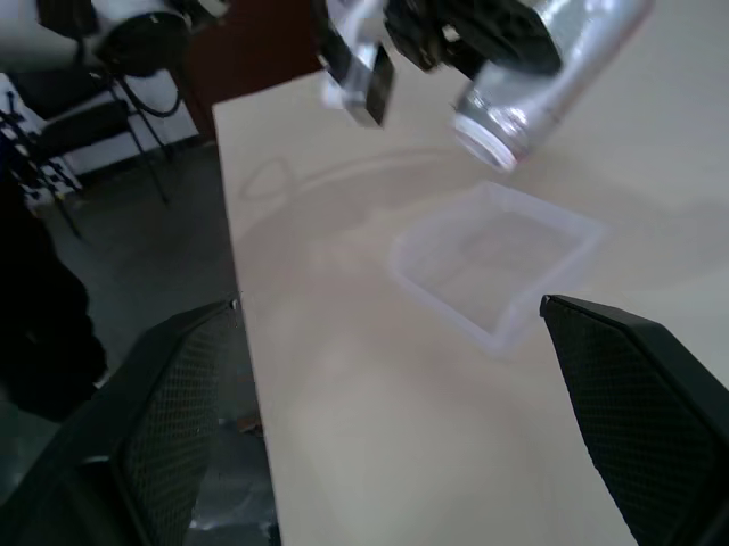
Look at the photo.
which one is more distant point 607,445 or the jar at 575,57
Answer:
The jar at 575,57
Estimate the real-world distance between the jar at 575,57 and point 533,75.
Answer:
0.8in
What margin of depth does point 349,251 have over point 374,109?
Answer:
3.6in
Quick one: point 533,75 or point 148,348, which is farther out from the camera?
Answer:
Point 533,75
Order point 145,363 and point 91,44 by distance to the camera: which is closest?
Answer:
Point 145,363
Point 145,363 to point 349,251, how far?
Answer:
13.0in
